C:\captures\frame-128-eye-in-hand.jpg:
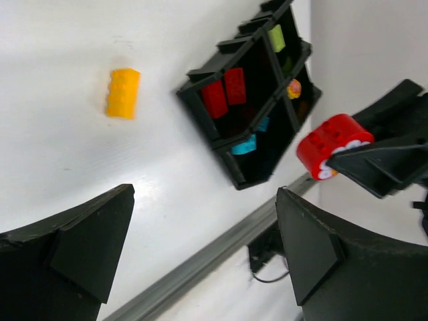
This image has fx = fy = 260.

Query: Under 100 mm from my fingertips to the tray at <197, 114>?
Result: no
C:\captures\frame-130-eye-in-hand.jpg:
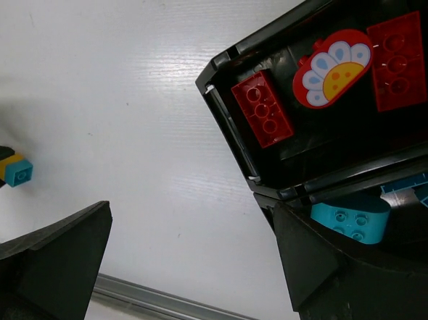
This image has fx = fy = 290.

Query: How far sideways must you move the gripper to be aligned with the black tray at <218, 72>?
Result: right: 17 mm
